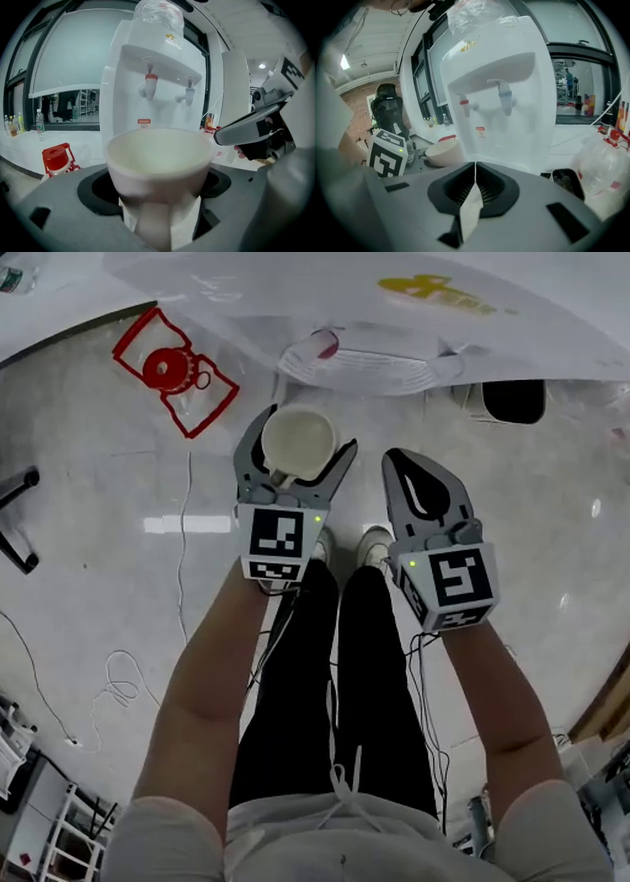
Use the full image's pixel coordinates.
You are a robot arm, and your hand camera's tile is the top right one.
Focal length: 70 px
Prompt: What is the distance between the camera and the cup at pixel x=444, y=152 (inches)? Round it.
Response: 6

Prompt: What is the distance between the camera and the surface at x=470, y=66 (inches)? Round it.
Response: 6

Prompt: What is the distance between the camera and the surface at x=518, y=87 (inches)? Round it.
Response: 5

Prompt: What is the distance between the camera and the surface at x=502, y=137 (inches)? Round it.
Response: 8

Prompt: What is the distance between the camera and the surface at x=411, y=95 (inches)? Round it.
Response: 62

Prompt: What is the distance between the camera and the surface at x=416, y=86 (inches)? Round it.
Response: 64

